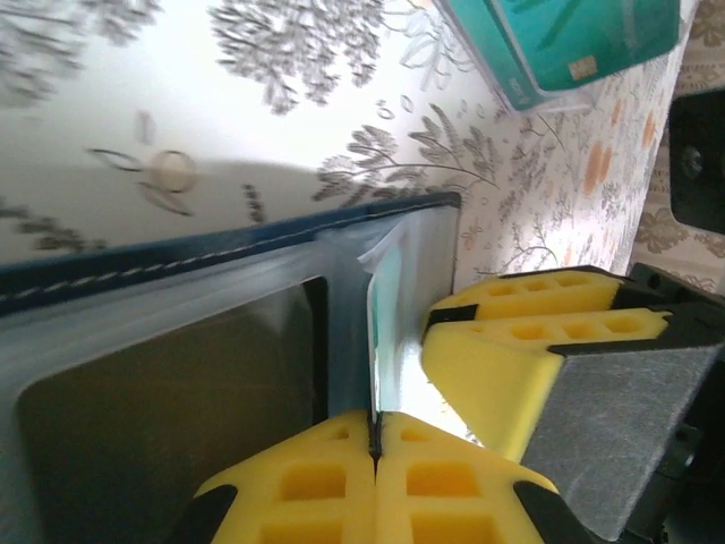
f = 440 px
Find the distance between the spot at (402, 466) and the camera.
=> Roughly 6.8 centimetres.
what is distance of the spot at (468, 81) to the camera
=> Around 14.8 centimetres.
Estimate how far the spot at (27, 461) lies from the spot at (452, 367) in the physical scene.
=> That's roughly 9.5 centimetres.
